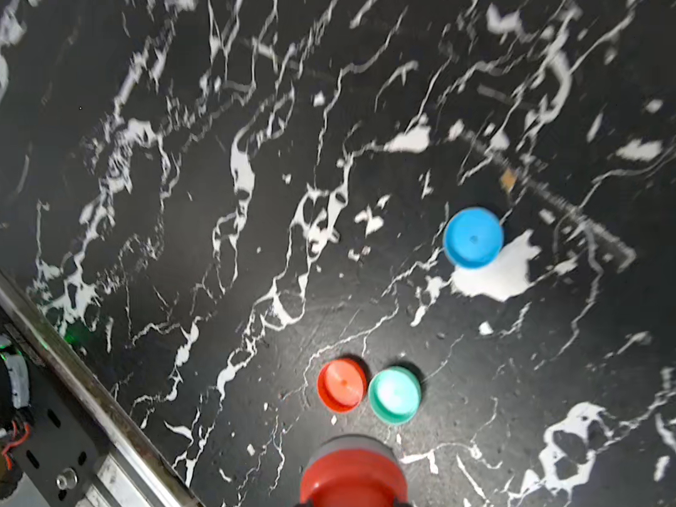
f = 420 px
Out of the red stamp and the red cap located at 342,385, which is closer in?
A) the red stamp
B) the red cap
Answer:
A
From the camera, how far is the blue cap located at 473,237?
A) 112 mm
B) 198 mm
Answer:
B
From where this photo was taken, how far away is the teal cap located at 393,395?
A) 329 mm
B) 215 mm
Answer:
B
Estimate the red cap located at 342,385's real width, not how big it looks in the image.
A) 15 mm
B) 29 mm
Answer:
B
Width of the teal cap located at 393,395 please.
A) 14 mm
B) 58 mm
C) 7 mm
D) 28 mm
Answer:
D
